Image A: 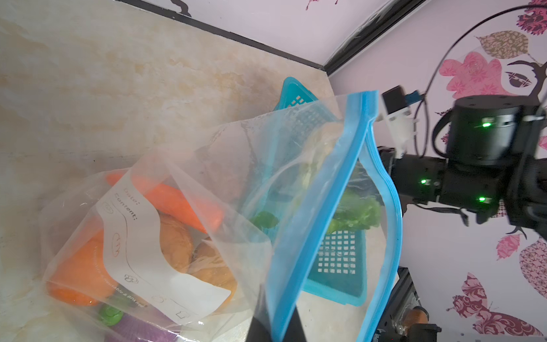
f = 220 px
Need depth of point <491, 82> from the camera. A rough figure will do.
0.56 m
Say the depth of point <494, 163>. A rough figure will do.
0.24 m
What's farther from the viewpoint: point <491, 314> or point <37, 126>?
Point <491, 314>
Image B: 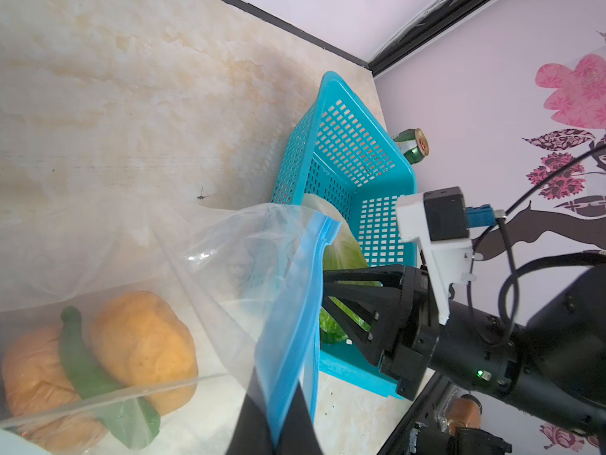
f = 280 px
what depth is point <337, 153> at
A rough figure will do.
0.49 m
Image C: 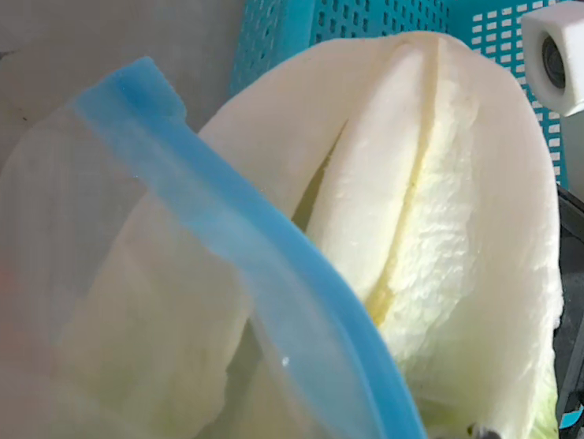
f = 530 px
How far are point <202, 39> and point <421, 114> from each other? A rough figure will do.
0.21 m
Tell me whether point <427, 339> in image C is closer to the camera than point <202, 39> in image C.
Yep
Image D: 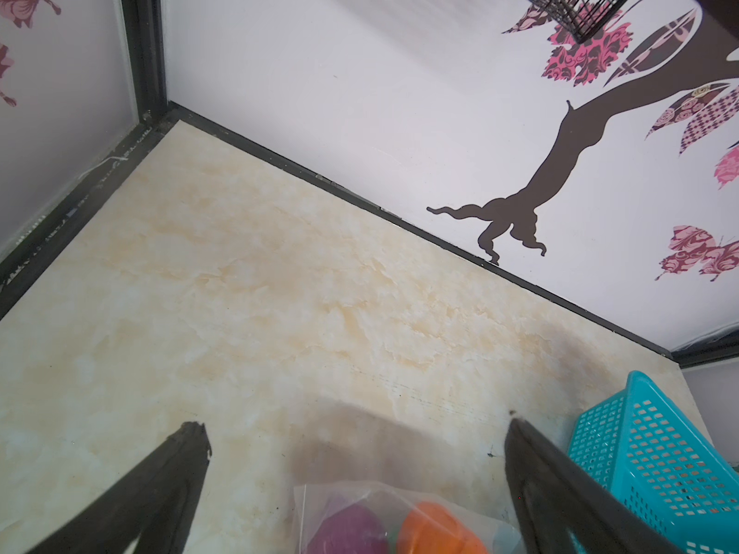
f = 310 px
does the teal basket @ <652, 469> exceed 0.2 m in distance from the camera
Yep
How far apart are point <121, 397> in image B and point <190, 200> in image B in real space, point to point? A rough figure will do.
0.19 m
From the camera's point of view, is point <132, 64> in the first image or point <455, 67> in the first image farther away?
Point <455, 67> in the first image
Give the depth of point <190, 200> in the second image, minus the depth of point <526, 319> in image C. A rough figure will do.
0.21 m
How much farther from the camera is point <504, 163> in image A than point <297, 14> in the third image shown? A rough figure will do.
0.04 m
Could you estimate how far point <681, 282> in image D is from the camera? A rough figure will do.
0.64 m
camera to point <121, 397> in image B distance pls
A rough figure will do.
0.17 m
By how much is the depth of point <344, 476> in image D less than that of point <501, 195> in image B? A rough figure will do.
0.34 m
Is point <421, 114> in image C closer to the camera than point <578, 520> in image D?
Nope
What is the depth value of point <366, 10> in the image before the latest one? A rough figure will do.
0.37 m
